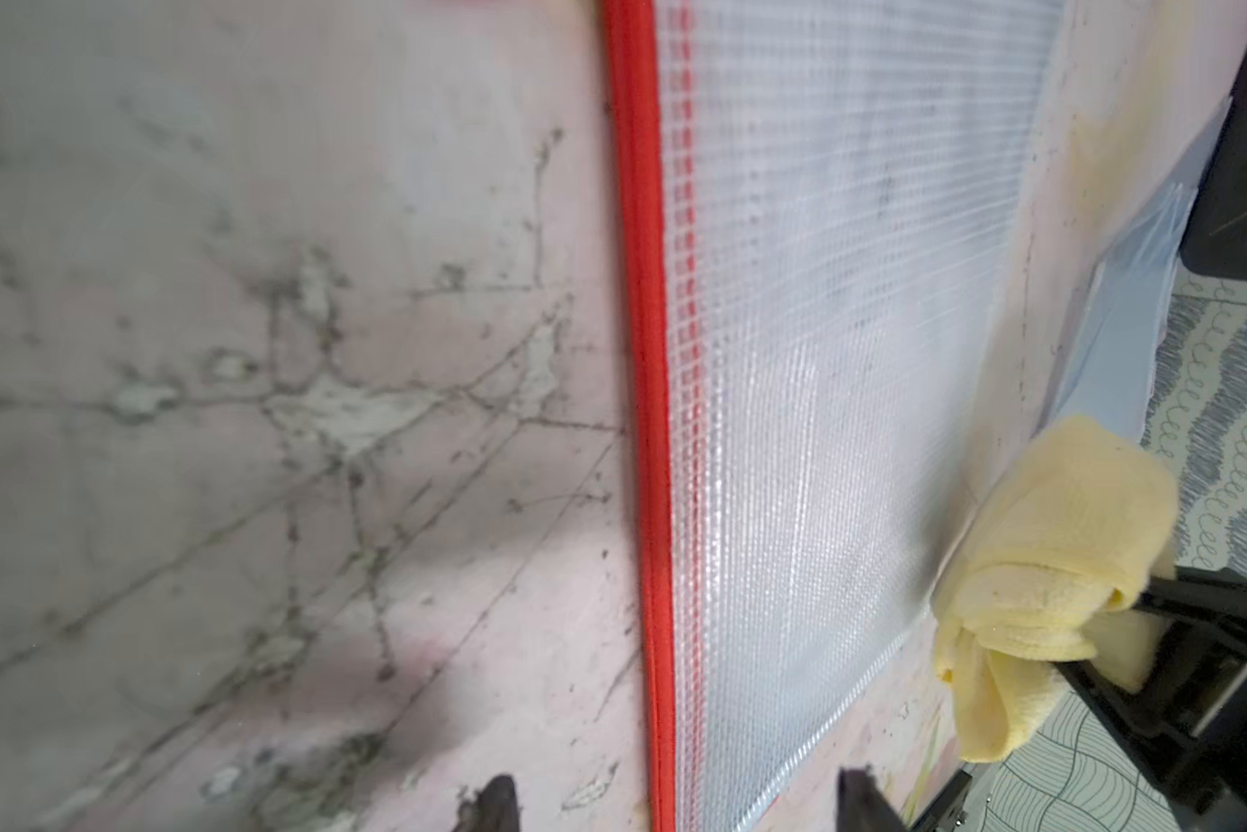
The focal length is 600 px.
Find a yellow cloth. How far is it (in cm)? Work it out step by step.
Pixel: (1053, 547)
Opposite edges: (963, 759), (1142, 449)
Size in pixels = sqrt((1142 - 963)^2 + (759 - 449)^2) = 358 px
Physical size: about 12.4 cm
Distance from the camera = focal length * physical size / size in pixels = 600 * 12.4 / 358 = 20.8 cm
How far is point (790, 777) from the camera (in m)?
0.214
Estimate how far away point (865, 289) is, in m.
0.139
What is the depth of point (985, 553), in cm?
20.9
